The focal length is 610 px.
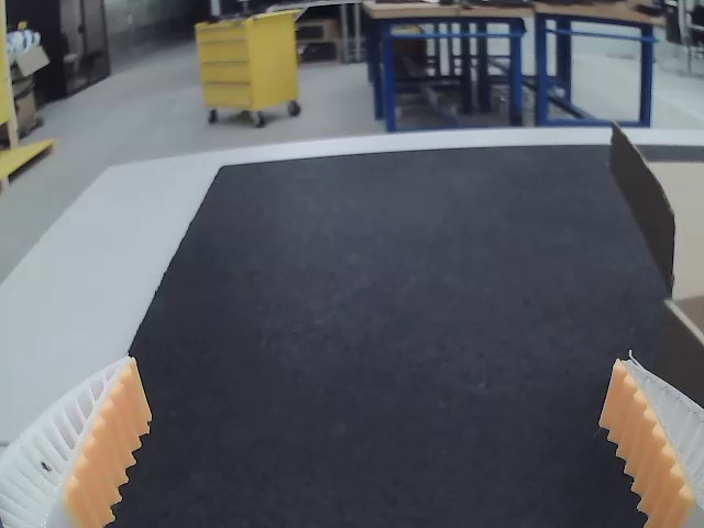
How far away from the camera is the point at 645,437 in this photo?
10.8 centimetres

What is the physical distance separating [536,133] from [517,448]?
810mm

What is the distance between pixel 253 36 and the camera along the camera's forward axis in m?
4.09

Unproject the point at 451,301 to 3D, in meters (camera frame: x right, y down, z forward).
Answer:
(0.064, 0.024, 0.537)

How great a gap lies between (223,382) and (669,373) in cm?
32.4

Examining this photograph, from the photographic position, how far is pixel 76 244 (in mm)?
723

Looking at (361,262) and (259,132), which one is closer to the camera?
(361,262)

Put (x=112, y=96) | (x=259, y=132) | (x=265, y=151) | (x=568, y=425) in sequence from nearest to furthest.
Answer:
(x=568, y=425) → (x=265, y=151) → (x=259, y=132) → (x=112, y=96)

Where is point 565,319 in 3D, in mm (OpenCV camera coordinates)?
(160, 38, 501)

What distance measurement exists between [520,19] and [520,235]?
2.60 metres

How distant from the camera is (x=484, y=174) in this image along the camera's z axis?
849 millimetres

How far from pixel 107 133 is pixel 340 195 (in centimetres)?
482.2

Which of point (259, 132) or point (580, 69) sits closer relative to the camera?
point (259, 132)

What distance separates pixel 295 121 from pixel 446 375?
4.25m

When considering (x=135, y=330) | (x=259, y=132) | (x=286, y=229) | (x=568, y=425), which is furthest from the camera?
(x=259, y=132)

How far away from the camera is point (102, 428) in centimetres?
10.5

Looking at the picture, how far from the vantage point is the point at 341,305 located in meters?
0.54

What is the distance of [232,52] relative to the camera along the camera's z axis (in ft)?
13.74

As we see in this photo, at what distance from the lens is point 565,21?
9.735 feet

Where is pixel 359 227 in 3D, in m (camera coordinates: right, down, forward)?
(-0.023, -0.055, 0.698)

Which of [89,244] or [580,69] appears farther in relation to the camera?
[580,69]

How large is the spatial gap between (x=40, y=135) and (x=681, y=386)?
630.9 centimetres

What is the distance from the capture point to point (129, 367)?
12.2 cm
